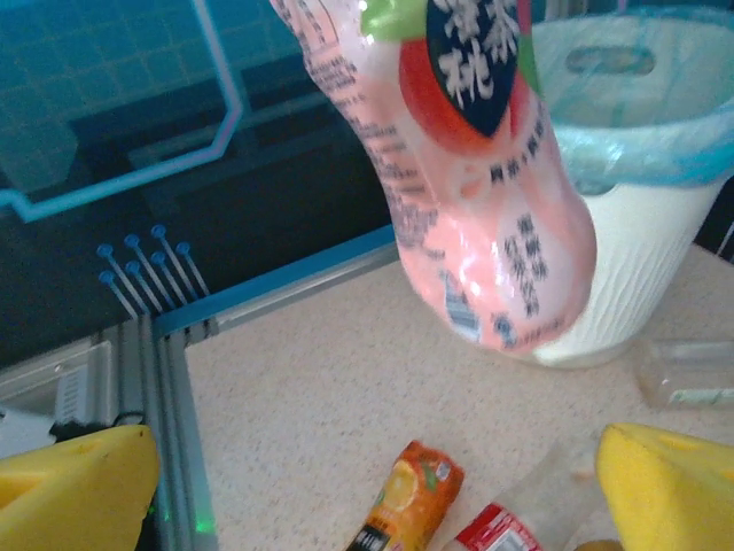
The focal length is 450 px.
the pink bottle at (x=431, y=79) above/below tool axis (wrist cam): Up by 68 mm.
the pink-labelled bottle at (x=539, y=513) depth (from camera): 404 mm.
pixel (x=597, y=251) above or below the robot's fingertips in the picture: Above.
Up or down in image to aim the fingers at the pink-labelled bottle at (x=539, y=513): Down.
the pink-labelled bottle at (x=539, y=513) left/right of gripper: Right.
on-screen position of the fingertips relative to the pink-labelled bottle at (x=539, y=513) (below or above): Above.
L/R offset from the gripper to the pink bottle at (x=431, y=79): Right by 14 mm.
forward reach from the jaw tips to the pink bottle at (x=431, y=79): 55 mm.
